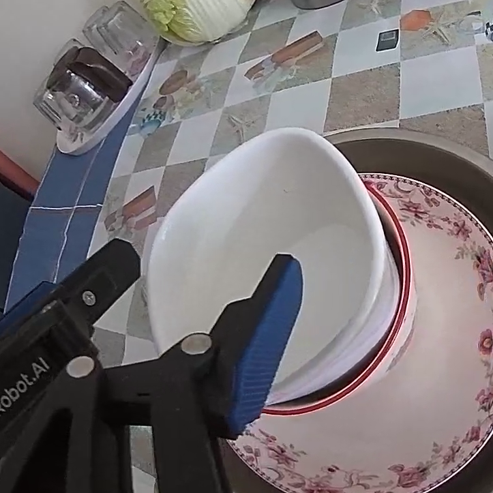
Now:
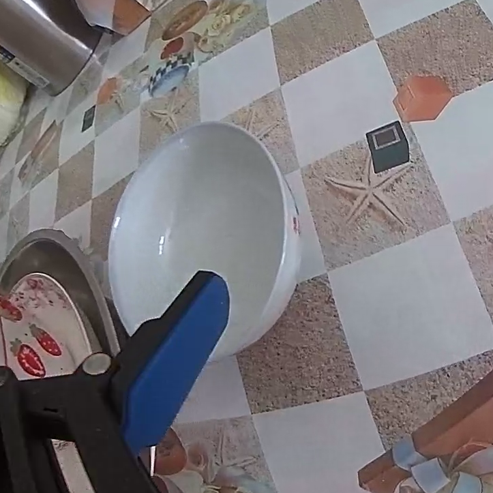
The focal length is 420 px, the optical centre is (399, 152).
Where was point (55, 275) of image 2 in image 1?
[417, 179]
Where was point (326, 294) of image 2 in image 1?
out of view
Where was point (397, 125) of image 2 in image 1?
out of view
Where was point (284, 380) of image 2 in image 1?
out of view
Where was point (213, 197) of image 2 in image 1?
out of view
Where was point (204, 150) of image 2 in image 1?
out of view
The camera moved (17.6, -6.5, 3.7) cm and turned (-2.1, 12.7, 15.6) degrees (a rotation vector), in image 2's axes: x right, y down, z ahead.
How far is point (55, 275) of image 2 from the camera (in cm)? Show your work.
In image 1: (417, 179)
Lens distortion: too large to triangulate
Depth by eye: about 18.7 cm
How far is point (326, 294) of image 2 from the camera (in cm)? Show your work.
In image 1: out of view, so can't triangulate
Depth by eye: about 19.4 cm
